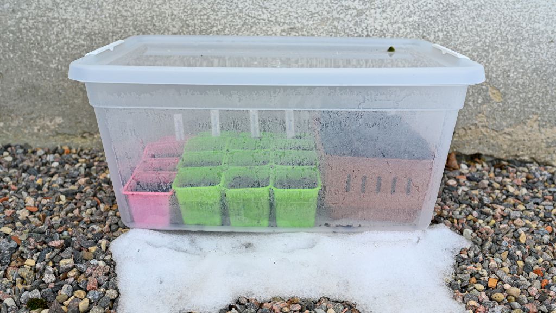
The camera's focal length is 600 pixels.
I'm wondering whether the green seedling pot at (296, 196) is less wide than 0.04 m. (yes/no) No.
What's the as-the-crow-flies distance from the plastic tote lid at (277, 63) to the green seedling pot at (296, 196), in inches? 7.7
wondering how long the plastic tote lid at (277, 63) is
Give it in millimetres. 586
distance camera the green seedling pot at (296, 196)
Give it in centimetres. 81.9
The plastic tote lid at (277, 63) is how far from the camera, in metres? 0.858
